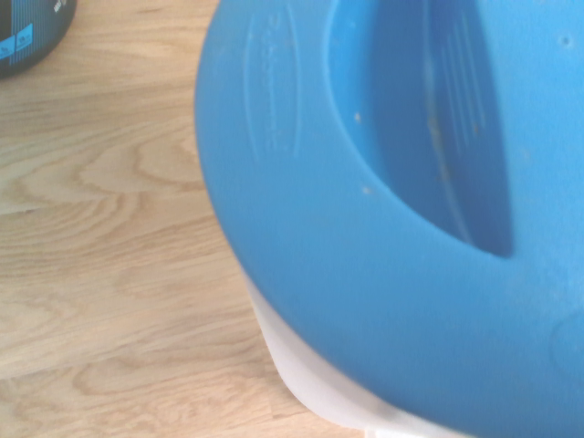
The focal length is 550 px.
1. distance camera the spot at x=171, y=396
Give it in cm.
I'd say 30.8cm.
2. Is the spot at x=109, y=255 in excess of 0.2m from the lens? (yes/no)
Yes
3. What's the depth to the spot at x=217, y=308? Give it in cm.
About 32.7cm from the camera.
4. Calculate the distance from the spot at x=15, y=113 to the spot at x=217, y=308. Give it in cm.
They're about 19.0cm apart.
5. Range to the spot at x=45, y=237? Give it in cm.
It's 33.9cm away.
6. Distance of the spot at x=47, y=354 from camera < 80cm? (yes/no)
Yes
